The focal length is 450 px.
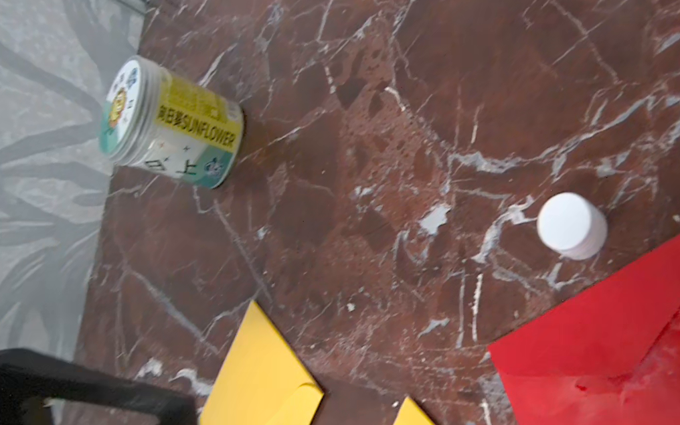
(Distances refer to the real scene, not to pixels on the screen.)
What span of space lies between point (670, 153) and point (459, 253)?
0.364ft

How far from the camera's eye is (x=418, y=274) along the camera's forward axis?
0.26 m

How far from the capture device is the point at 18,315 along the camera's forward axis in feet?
2.14

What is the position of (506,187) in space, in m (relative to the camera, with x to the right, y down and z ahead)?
(0.087, -0.012, 0.224)

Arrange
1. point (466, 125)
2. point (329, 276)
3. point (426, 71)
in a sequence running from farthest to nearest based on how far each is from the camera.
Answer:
point (329, 276) → point (426, 71) → point (466, 125)

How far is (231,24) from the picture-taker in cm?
51.7

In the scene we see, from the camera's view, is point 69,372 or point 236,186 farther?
point 236,186

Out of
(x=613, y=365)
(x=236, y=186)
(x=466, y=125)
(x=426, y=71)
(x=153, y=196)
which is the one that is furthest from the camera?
(x=153, y=196)

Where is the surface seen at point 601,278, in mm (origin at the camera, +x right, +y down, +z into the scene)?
(114, 27, 178)

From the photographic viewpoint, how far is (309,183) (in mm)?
354

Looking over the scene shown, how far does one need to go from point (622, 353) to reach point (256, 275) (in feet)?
0.91

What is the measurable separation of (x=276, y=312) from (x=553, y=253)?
0.21 m

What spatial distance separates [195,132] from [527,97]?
28.7 centimetres

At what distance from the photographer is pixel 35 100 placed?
27.43 inches

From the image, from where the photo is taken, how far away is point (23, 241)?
2.184 ft

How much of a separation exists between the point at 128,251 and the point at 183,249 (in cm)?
13.4

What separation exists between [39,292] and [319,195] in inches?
19.56

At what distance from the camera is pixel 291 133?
38.7 cm

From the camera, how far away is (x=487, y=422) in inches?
7.96

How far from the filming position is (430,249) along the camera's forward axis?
253mm

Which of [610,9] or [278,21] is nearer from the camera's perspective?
[610,9]

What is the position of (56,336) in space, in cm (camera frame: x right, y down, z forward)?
(-35.3, 15.3, 67.1)

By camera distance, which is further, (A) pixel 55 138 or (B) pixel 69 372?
(A) pixel 55 138
